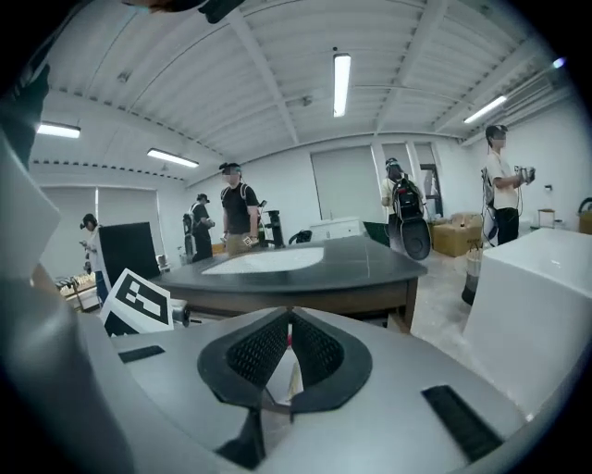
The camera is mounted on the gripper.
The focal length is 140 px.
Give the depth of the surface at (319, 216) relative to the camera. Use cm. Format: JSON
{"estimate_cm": 328.9}
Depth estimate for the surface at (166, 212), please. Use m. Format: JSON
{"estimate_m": 3.250}
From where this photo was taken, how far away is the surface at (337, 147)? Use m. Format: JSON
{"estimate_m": 3.012}
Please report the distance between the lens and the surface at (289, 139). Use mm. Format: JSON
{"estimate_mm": 2970}
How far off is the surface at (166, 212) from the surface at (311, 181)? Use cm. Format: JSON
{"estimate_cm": 423.4}
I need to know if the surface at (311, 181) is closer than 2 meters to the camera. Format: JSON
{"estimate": false}
